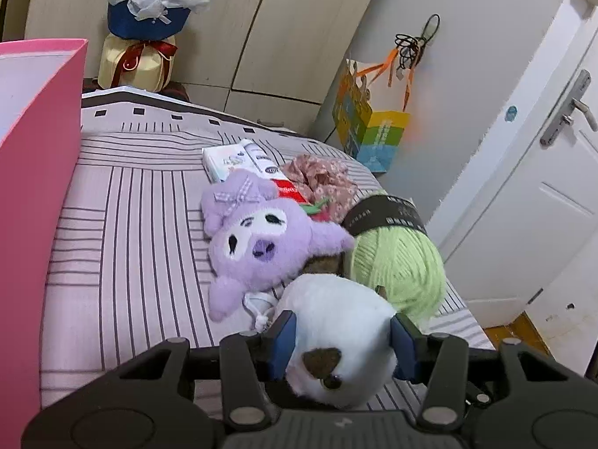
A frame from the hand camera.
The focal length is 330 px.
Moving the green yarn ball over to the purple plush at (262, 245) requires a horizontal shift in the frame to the left.
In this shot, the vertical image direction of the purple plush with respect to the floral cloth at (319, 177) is down.
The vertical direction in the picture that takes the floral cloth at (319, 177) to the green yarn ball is down.
